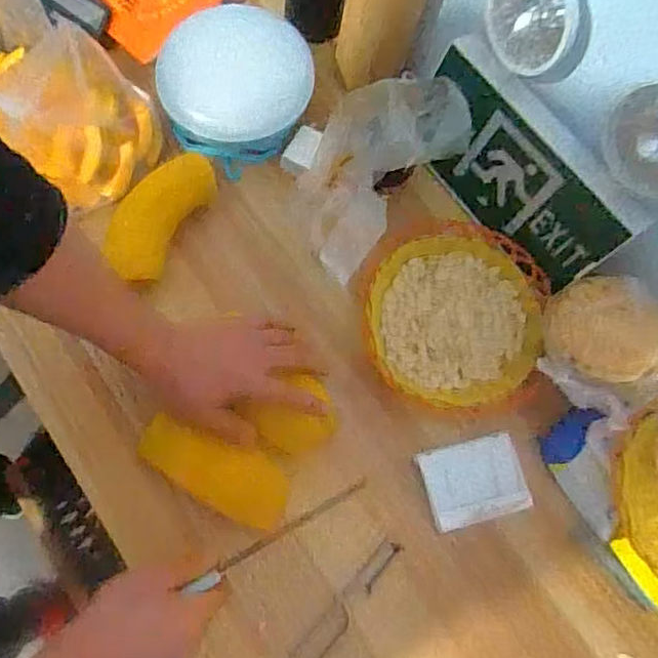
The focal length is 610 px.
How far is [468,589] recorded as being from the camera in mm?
620

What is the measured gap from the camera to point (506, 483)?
0.64 m

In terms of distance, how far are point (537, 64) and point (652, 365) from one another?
29.2 cm

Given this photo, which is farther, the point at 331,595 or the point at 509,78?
the point at 509,78

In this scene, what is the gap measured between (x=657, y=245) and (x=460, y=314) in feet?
0.64

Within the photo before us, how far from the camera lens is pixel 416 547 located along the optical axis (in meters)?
0.62

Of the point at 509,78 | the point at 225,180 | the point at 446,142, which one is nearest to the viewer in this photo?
the point at 446,142

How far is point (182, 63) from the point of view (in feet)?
2.40

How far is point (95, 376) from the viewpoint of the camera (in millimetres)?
651

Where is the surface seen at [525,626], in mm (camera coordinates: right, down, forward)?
(188, 291, 623)

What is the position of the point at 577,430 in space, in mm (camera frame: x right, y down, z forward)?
(247, 103, 653)

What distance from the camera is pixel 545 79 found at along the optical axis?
64.0 cm

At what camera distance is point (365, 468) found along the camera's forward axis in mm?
644

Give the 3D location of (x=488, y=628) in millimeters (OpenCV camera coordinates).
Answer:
(152, 292, 617)

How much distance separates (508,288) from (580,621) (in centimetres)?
34.3

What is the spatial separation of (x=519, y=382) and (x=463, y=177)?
23.9cm

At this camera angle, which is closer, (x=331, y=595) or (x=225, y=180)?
(x=331, y=595)

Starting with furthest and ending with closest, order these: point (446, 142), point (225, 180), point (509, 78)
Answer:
point (225, 180) → point (509, 78) → point (446, 142)

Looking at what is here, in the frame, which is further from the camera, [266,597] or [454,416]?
[454,416]

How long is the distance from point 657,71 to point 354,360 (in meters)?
0.39

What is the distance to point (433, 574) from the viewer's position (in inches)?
24.23

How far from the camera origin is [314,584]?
1.971 ft

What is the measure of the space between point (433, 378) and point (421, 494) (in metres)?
0.12
